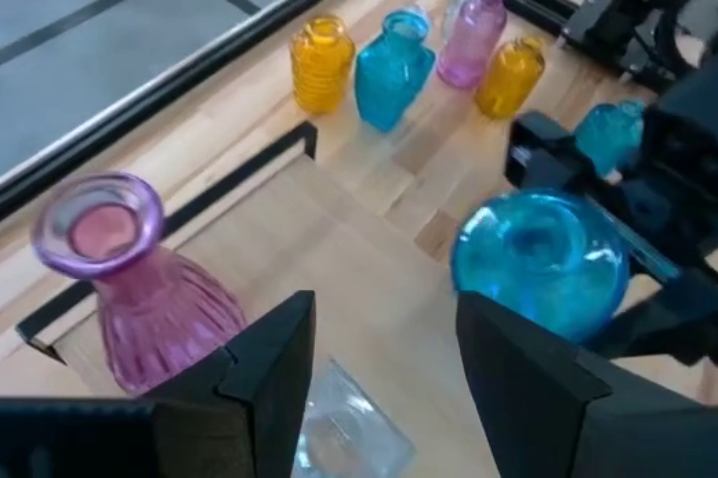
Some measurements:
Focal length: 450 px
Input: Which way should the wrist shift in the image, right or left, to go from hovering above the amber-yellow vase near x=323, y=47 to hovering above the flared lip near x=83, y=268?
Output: left
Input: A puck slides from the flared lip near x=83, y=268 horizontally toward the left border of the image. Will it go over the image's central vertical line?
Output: no
